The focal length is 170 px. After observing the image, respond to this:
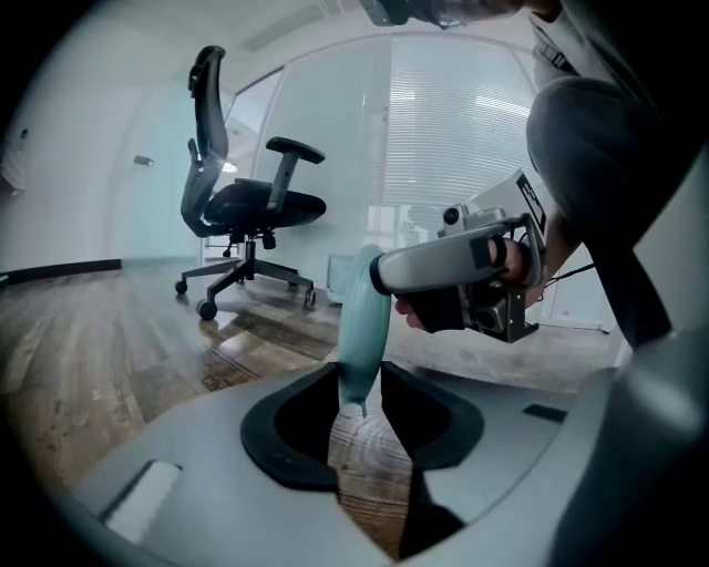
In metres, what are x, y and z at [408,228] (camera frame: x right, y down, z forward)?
(0.279, -0.297, 0.866)

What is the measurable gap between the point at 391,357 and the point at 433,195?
2.766ft

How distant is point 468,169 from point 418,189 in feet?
1.028

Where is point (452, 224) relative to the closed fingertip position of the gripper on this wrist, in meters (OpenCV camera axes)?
(0.089, -0.113, 0.042)

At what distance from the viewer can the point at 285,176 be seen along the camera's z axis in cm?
51.8

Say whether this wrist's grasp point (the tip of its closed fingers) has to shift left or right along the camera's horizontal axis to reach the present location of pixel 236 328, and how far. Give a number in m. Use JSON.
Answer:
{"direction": "left", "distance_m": 0.353}

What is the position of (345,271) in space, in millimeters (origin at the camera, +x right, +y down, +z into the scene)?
(-55, -54, 790)

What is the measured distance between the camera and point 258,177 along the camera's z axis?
45.29 inches

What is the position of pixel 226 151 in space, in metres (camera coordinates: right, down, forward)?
(-0.437, -0.444, 0.389)

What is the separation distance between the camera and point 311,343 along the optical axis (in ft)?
1.325

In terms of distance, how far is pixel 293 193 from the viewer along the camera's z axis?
610 millimetres

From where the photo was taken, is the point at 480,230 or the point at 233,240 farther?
the point at 233,240

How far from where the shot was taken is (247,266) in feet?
2.239

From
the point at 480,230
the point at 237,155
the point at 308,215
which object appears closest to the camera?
the point at 480,230

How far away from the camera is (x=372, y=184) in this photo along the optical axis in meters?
0.891

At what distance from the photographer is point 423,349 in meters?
0.426

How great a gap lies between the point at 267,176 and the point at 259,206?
35.85 inches

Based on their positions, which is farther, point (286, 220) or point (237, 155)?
point (237, 155)

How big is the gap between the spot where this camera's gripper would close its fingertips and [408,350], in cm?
35.7

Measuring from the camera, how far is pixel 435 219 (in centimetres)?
81.4

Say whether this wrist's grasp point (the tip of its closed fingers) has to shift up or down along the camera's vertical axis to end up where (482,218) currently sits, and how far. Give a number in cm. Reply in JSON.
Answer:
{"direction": "up", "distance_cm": 10.9}

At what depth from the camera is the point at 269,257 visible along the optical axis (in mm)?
1174

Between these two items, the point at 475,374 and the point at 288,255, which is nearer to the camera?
the point at 475,374

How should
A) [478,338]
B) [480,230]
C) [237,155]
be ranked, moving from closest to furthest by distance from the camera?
[480,230] → [478,338] → [237,155]

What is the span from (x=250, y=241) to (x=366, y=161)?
2.623ft

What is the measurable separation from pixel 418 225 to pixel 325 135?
2.991 ft

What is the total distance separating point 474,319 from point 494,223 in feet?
0.303
